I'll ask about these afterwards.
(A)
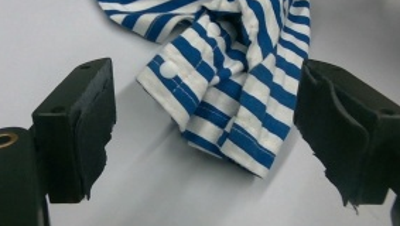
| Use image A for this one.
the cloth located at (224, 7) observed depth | 19.6 cm |
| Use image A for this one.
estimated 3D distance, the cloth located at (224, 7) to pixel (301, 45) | 7.9 cm |
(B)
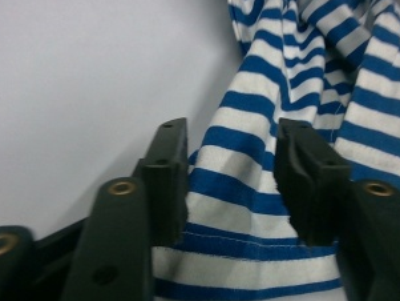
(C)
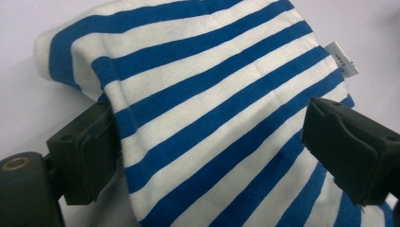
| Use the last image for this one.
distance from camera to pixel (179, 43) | 9.2 cm |
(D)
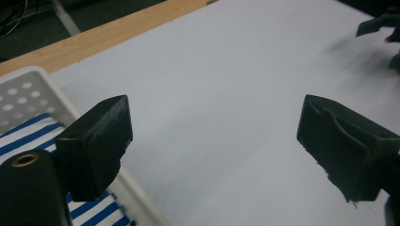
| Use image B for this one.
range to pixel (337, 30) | 19.2 cm |
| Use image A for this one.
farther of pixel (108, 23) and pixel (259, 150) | pixel (108, 23) |
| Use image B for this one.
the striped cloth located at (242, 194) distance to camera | 11.3 cm |
